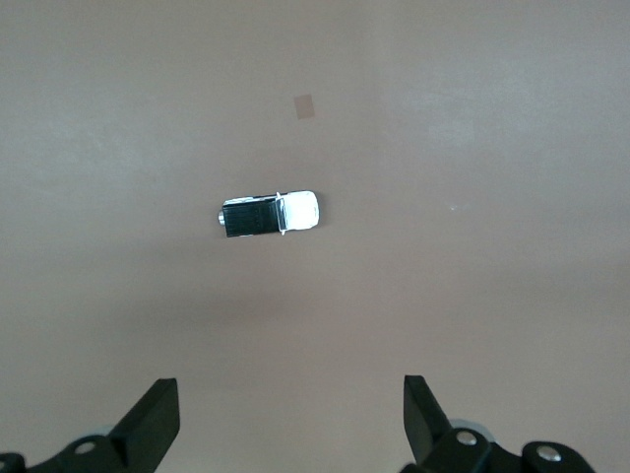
Set the gripper width for the toy car: how wide is it, in millimeters? Just the number. 48
Could you tell me how long the toy car is in the real world, in millimeters? Just the number. 134
the depth at the toy car, in millimeters? Just the number. 515
